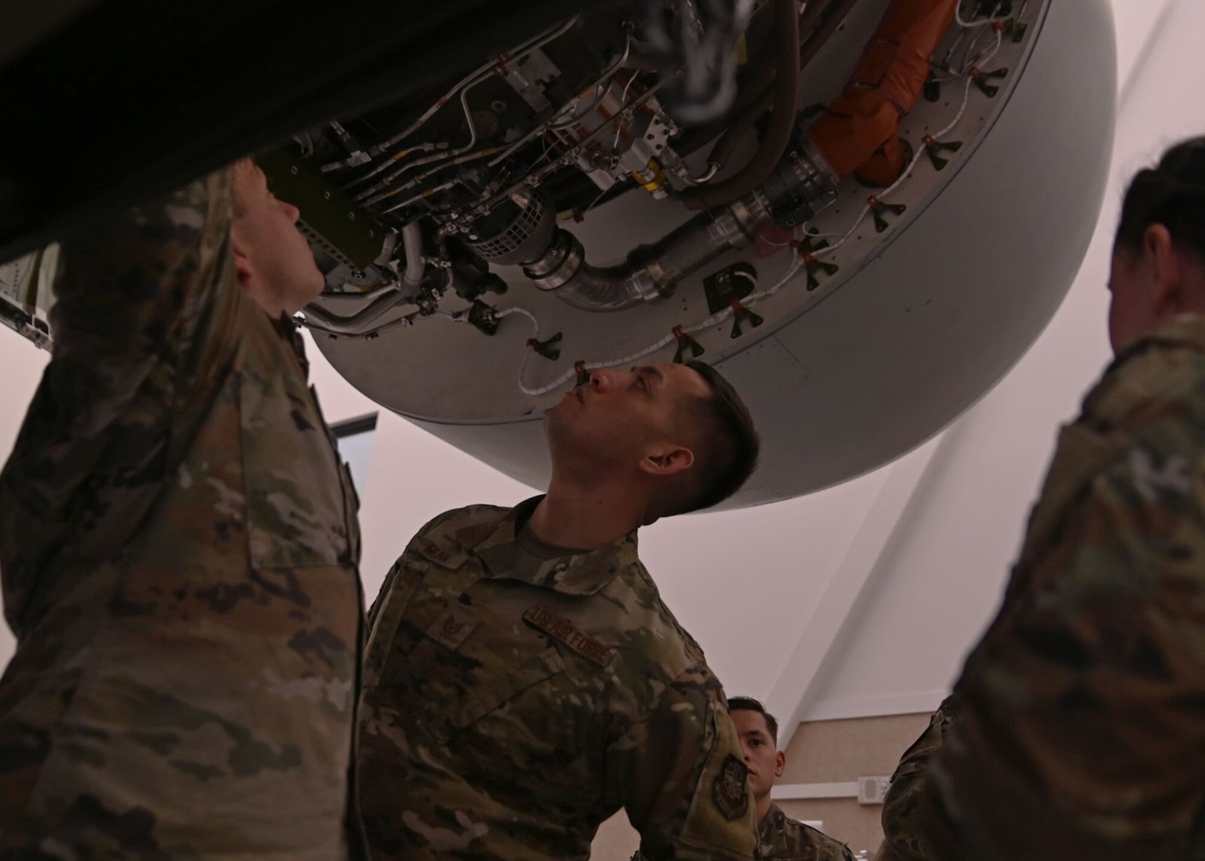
<question>Quick check: the silver metal pipe at (644, 259) wider than 0.06 m?
(a) Yes
(b) No</question>
<answer>a</answer>
<question>what is distance between the metal tube at (360, 315) and the uniform collar at (549, 569)
(a) 1.4 m
(b) 0.3 m
(c) 0.1 m
(d) 0.6 m</question>
<answer>d</answer>
<question>So how far away from us is the silver metal pipe at (644, 259) in this picture?
(a) 2.7 m
(b) 11.3 m
(c) 4.3 m
(d) 7.0 m</question>
<answer>a</answer>
<question>What's the z-distance of the metal tube at (360, 315) from the camera?
(a) 8.7 m
(b) 2.7 m
(c) 4.9 m</question>
<answer>b</answer>
